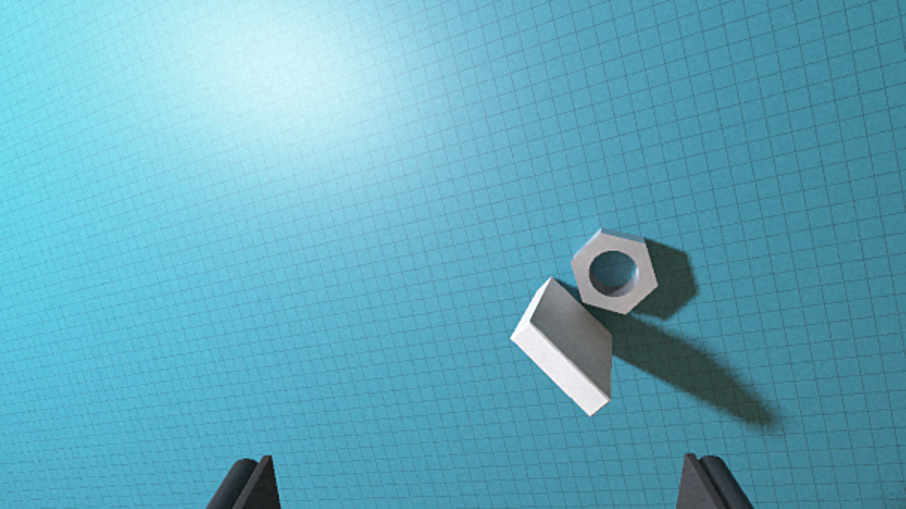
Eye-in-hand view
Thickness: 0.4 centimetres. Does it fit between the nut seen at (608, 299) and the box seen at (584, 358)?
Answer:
yes
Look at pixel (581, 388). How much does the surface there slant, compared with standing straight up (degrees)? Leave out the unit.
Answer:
89
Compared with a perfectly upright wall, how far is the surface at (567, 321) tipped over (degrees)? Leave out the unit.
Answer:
0
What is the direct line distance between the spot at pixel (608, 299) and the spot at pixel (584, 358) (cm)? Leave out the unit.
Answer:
4.5
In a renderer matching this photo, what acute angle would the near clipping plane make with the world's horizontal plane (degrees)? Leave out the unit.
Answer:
23
